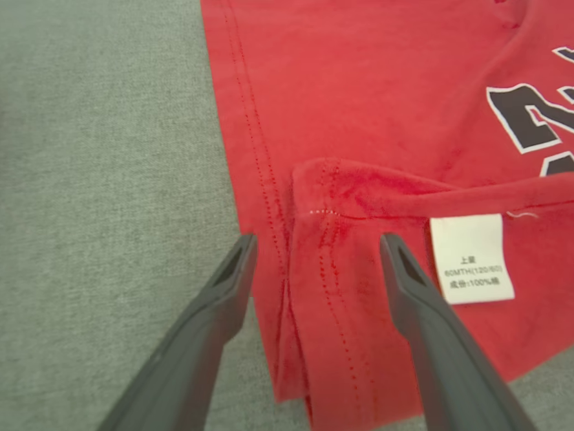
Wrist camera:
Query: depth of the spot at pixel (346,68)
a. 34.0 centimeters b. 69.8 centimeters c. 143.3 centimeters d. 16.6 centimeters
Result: d.
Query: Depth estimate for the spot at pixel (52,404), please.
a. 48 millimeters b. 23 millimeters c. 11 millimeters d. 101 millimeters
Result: d.
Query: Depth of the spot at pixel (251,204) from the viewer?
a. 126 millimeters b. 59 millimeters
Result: a.
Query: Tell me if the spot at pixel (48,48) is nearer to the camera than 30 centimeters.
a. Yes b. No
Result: a.
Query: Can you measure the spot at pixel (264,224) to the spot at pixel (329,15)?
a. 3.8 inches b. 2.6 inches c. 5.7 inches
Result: c.
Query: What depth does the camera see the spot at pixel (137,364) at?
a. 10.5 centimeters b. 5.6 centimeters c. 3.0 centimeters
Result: a.
